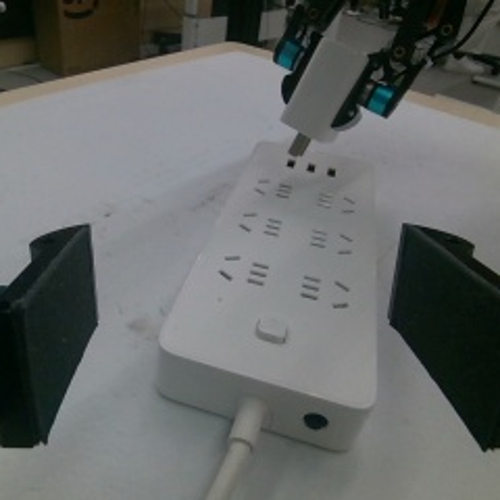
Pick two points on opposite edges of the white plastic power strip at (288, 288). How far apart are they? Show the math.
True span ≈ 8.4 cm
Edges: (198, 259), (373, 315)
Span in the image = √((373 − 198)² + (315 − 259)²) = 184 px
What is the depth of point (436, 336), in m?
0.093
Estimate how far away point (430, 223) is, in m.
0.324
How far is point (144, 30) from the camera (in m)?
2.750
